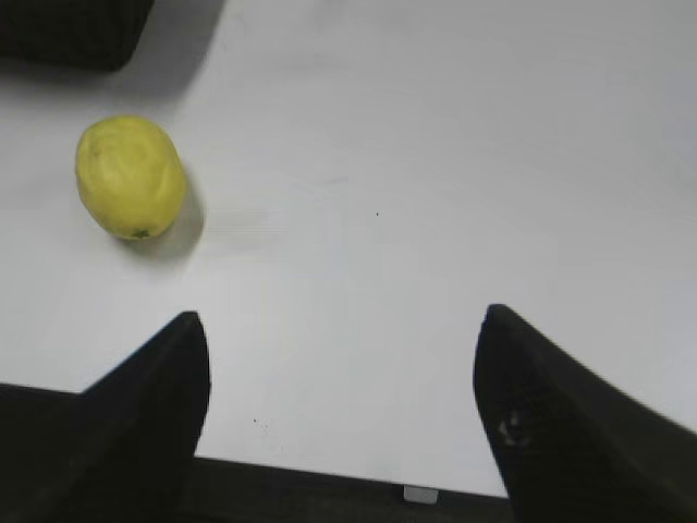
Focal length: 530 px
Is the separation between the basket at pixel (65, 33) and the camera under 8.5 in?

no

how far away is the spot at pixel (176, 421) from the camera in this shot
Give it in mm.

approximately 99 mm

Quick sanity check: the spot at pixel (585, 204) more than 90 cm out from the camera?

no

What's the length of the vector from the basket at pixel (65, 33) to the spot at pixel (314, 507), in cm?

approximately 36.9 cm

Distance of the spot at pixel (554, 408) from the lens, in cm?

approximately 8.3 cm

